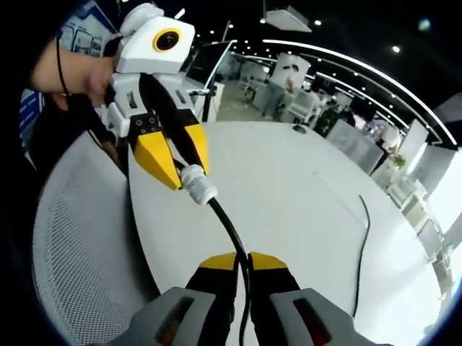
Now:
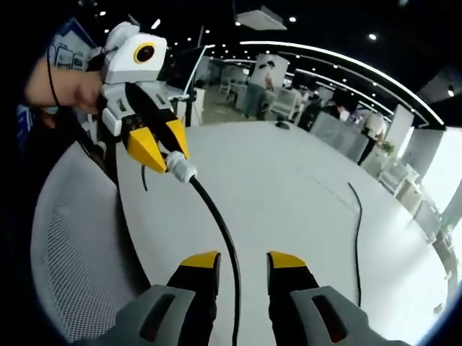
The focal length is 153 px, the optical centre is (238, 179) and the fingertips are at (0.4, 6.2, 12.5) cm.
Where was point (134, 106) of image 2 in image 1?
[147, 102]
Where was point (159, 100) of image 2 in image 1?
[179, 98]
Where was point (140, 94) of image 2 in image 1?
[157, 88]
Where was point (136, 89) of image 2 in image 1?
[153, 82]
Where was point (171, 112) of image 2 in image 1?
[192, 113]
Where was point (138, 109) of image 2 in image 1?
[151, 107]
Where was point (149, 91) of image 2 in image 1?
[168, 85]
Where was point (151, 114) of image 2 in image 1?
[167, 114]
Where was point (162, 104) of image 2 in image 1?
[181, 103]
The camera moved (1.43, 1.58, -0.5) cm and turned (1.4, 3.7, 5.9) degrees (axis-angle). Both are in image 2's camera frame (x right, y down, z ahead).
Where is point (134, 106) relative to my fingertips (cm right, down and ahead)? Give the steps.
Match in image 1: (147, 102)
Lens distortion: too large to triangulate
Depth ≈ 14.3 cm
Right of the camera ≈ -13.0 cm
Down from the camera ≈ -9.2 cm
Offset = (right, down, depth) − fingertips = (-13.0, -9.2, 14.3) − (0.4, 6.2, 12.5) = (-13.4, -15.4, 1.8) cm
Between the fingers? no
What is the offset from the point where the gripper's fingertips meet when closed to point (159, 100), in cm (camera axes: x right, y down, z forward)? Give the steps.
Match in image 1: (179, 98)
Lens distortion: too large to triangulate
Depth ≈ 14.9 cm
Right of the camera ≈ -9.4 cm
Down from the camera ≈ -9.5 cm
Offset = (right, down, depth) − fingertips = (-9.4, -9.5, 14.9) − (0.4, 6.2, 12.5) = (-9.8, -15.7, 2.4) cm
Between the fingers? no
